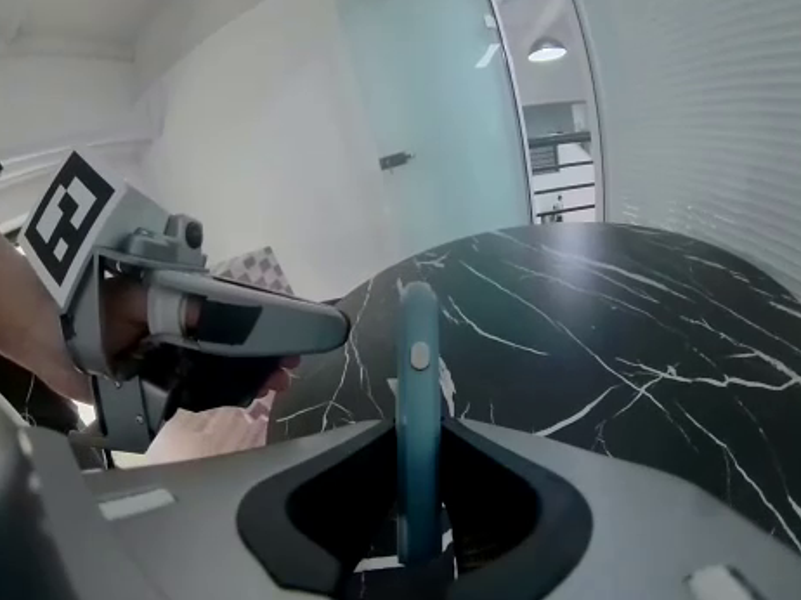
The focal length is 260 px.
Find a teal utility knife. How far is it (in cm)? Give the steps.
Pixel: (415, 408)
Opposite edges: (397, 423), (441, 423)
Size in the image = 441 - 397 = 44 px
True size: about 1.6 cm
Distance = focal length * true size / size in the image = 260 * 1.6 / 44 = 9.5 cm
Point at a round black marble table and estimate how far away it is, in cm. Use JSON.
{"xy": [649, 358], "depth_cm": 21.7}
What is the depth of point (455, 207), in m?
1.705
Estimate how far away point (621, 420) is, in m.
0.176
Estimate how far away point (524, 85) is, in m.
2.662
